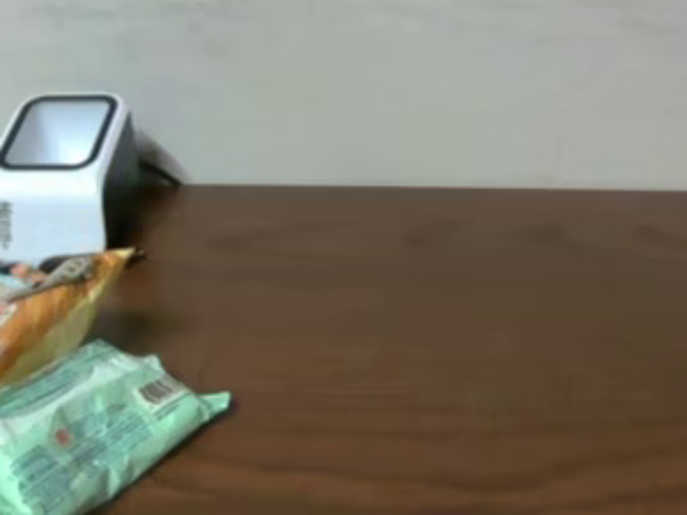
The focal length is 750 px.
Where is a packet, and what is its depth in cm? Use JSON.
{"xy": [67, 433], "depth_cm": 31.2}
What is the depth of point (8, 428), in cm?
29.8
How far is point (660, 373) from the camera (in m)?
0.388
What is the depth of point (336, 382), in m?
0.391
